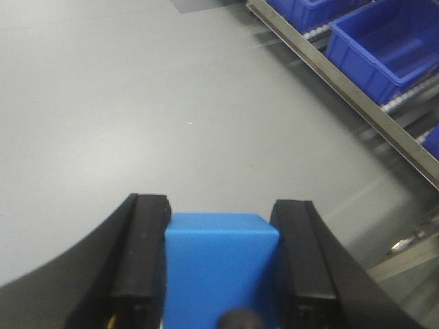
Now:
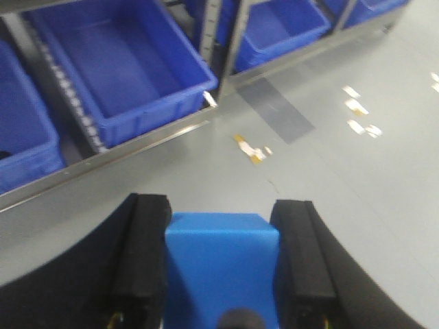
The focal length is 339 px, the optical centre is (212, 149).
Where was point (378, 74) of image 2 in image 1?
hidden
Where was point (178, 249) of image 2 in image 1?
moved
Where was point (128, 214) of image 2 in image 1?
on the gripper
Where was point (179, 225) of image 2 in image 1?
on the gripper
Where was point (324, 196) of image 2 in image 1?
[283, 135]
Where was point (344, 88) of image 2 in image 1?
hidden
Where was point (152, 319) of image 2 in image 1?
on the gripper
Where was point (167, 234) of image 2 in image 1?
on the gripper
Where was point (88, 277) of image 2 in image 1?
on the gripper
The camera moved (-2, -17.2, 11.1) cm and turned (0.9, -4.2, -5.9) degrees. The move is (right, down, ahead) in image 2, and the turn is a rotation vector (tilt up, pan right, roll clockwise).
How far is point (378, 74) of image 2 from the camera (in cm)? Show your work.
Match in image 1: hidden, so can't triangulate
Estimated depth ~ 176.0 cm
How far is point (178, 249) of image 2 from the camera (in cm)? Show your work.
Match in image 1: it moved, so can't triangulate
Estimated depth ~ 10.2 cm
